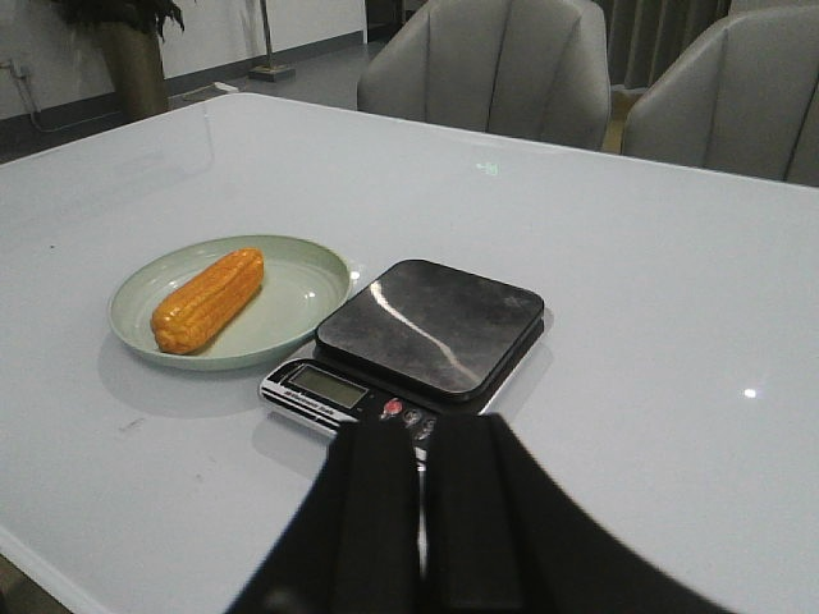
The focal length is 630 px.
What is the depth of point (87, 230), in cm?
69.4
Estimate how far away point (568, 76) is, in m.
1.09
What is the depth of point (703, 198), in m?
0.74
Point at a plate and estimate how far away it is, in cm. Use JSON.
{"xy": [305, 284], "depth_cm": 57.5}
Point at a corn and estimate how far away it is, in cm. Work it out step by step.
Position in the image: (197, 310)
Edge pixels: (191, 280), (229, 320)
Span in the image = sqrt((229 - 191)**2 + (320 - 280)**2) = 55 px
Actual span ~ 4.3 cm
Depth = focal length * actual span / span in the image = 630 * 4.3 / 55 = 49.3 cm
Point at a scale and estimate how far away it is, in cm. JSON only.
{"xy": [425, 346], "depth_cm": 44.2}
